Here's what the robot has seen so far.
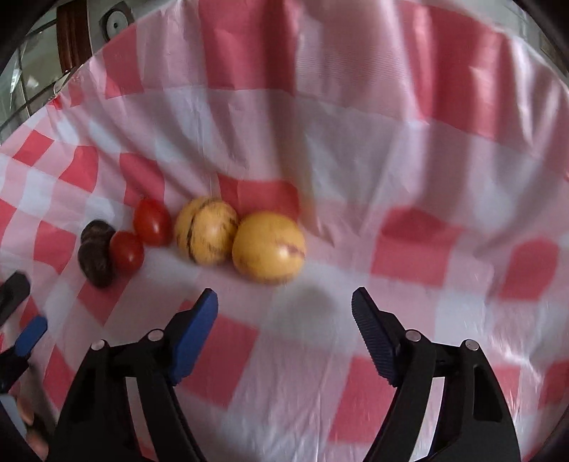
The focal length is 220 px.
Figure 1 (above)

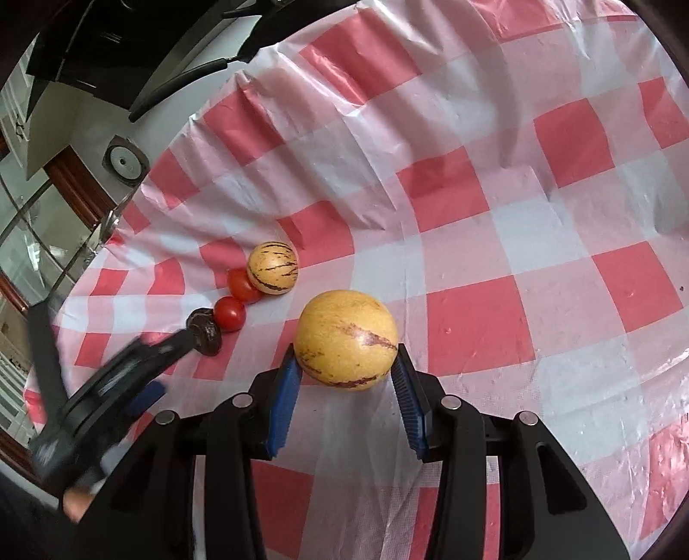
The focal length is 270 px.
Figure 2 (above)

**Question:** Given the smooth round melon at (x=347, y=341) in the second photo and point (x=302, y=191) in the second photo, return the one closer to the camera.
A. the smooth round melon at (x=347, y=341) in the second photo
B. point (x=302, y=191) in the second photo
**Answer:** A

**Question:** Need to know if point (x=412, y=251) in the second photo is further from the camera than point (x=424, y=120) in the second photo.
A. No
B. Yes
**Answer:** B

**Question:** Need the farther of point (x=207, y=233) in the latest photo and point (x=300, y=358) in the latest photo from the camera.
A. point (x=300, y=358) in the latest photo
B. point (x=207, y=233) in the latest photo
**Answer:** B

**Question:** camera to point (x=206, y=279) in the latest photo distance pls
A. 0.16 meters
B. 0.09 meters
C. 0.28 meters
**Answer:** C

